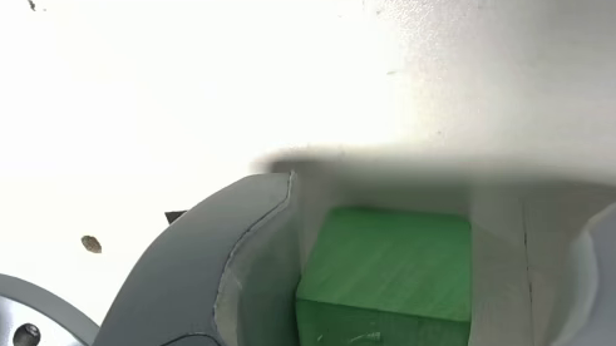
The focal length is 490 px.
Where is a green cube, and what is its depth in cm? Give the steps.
Pixel: (382, 302)
Endpoints: (298, 288), (469, 295)
Size in the image = sqrt((469 - 298)^2 + (295 - 288)^2) = 171 px
True size: about 4.0 cm
Distance = focal length * true size / size in the image = 490 * 4.0 / 171 = 11.5 cm
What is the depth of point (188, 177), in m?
0.155
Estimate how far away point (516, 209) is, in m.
0.129
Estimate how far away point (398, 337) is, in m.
0.115
